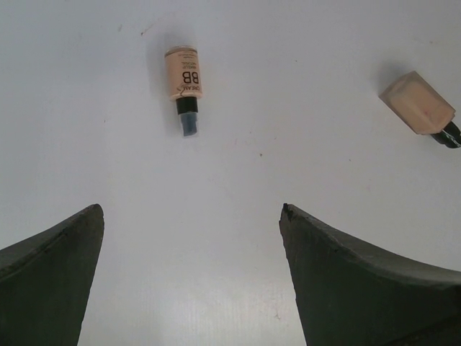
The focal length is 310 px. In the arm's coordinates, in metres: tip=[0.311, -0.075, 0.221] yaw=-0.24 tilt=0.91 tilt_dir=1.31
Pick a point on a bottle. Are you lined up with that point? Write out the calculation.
Bottle: pixel (181, 55)
Spot straight below the gripper: (189, 194)
Error right in the picture ≈ -0.008 m
Error up in the picture ≈ 0.148 m
Picture right, in the arm's axes = (cos(yaw), sin(yaw)) = (cos(-0.24), sin(-0.24)) = (0.971, -0.238)
Picture up, in the arm's axes = (-sin(yaw), cos(yaw)) = (0.238, 0.971)
Move = error right × picture right + error up × picture up = -0.008 × (0.971, -0.238) + 0.148 × (0.238, 0.971) = (0.027, 0.146) m
Target = tip + move = (0.311, -0.075) + (0.027, 0.146) = (0.338, 0.071) m
Distance to move = √(0.027² + 0.146²) = 0.148 m
Lined up (within 0.02 m)? 0.148 ≥ 0.02, so no
